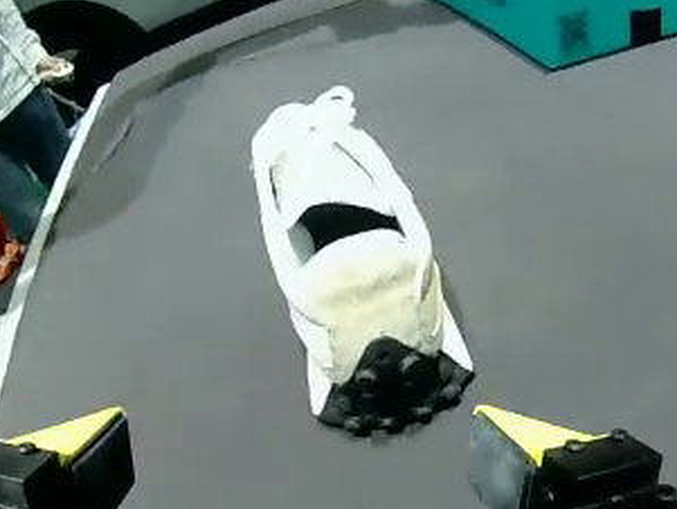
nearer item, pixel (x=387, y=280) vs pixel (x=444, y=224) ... Pixel (x=387, y=280).
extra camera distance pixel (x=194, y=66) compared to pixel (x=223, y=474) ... 51.2 centimetres.
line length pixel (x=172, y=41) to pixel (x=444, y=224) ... 248.0 centimetres.
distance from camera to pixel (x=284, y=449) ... 26.0 centimetres.
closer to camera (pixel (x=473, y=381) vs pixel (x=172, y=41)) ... Pixel (x=473, y=381).
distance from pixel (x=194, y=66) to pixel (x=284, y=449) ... 71.1 centimetres.
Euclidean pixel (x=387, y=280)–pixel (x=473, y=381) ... 10.6 centimetres.
